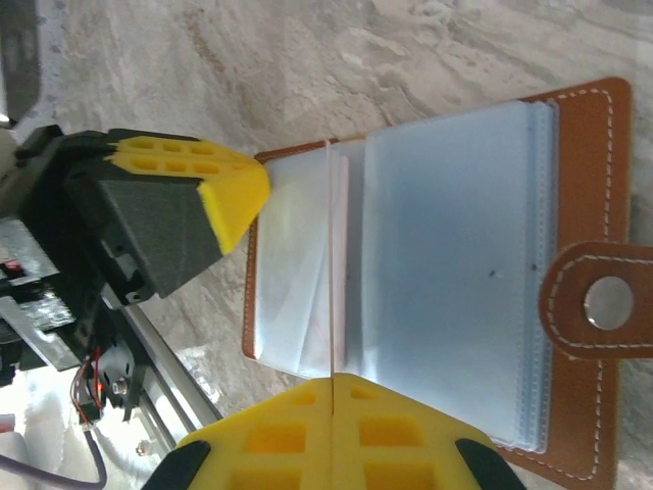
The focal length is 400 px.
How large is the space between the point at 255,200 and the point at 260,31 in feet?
0.318

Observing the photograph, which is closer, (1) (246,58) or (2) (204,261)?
(2) (204,261)

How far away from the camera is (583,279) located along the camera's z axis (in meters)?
0.102

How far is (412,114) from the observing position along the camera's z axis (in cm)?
14.6

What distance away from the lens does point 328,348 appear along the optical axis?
16.3 centimetres

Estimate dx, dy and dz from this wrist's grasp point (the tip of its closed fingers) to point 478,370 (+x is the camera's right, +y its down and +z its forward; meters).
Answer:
(0.046, 0.003, 0.030)

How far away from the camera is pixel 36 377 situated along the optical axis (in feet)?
1.868

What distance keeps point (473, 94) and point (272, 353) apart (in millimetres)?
136

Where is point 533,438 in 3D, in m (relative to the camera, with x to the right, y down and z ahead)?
(0.059, 0.056, 0.114)

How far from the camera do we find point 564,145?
0.111 metres

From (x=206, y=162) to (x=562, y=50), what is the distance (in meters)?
0.132

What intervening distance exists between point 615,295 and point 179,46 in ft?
0.929

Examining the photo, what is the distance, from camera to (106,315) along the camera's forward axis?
343 millimetres

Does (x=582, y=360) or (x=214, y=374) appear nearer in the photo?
(x=582, y=360)

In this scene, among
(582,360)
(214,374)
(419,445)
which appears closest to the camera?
(419,445)

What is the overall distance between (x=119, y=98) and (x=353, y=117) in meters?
0.271

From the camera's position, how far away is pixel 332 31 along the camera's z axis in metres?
0.173

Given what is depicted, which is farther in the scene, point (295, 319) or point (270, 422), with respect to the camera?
point (295, 319)

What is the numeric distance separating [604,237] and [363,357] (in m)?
0.089

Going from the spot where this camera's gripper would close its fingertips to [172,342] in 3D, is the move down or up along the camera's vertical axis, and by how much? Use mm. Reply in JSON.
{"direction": "down", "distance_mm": 33}

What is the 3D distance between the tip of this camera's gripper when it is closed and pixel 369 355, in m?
0.060

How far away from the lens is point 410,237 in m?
0.141

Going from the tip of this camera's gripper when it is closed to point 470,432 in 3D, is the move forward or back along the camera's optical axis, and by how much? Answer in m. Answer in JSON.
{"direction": "back", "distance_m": 0.028}

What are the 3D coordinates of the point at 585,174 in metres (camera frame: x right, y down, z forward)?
(0.070, -0.019, 0.107)

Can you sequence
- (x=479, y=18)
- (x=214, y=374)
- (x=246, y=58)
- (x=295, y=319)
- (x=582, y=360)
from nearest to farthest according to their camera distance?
(x=582, y=360)
(x=479, y=18)
(x=295, y=319)
(x=246, y=58)
(x=214, y=374)

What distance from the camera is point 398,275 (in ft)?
0.474

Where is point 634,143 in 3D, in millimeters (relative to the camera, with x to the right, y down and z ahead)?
(79, -26, 101)
